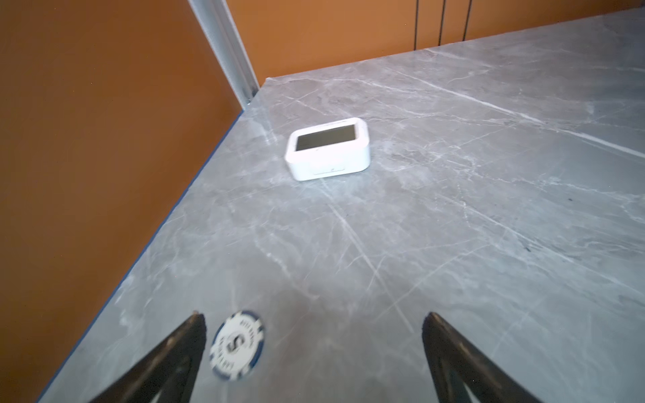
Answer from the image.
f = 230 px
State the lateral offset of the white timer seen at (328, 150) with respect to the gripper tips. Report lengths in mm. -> right 16 mm
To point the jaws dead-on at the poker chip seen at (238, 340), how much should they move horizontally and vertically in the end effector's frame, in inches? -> left 2.1 in and down 2.8 in
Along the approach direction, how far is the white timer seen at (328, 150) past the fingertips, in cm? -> 16.0 cm
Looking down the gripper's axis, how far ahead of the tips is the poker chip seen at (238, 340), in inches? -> 1.6 in
